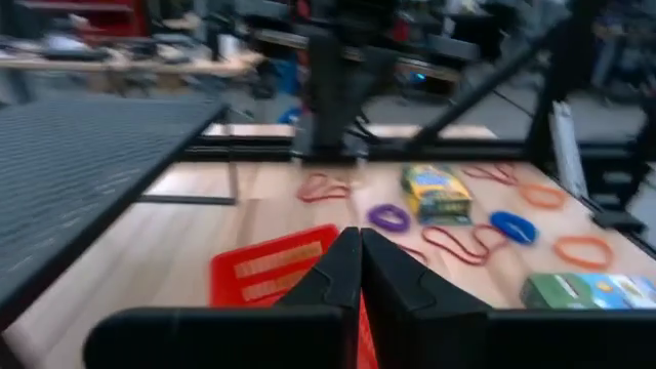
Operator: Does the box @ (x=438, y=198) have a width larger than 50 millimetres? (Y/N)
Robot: Y
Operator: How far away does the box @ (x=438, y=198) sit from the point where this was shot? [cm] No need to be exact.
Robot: Maybe 43 centimetres.
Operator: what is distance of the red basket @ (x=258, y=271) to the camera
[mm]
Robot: Maybe 279 millimetres.
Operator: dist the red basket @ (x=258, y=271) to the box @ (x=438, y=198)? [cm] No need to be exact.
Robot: I'd say 25 centimetres.
